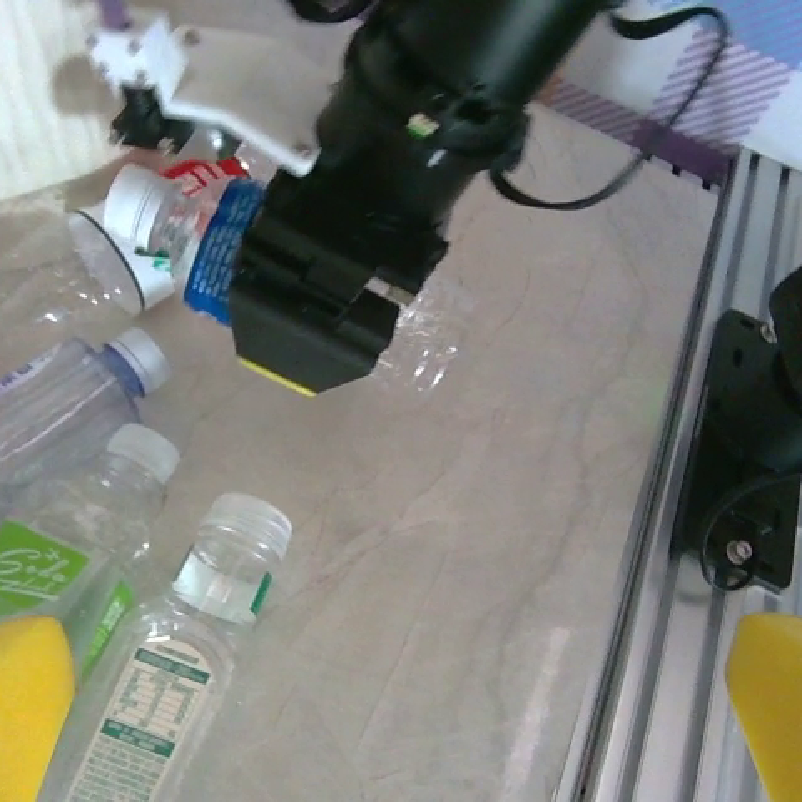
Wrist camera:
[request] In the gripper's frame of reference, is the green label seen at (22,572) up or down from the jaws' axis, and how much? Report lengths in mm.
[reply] It's 99 mm down.
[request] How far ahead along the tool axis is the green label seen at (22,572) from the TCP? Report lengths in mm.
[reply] It's 132 mm.
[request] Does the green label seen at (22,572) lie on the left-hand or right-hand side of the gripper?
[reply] Going by the photo, left.
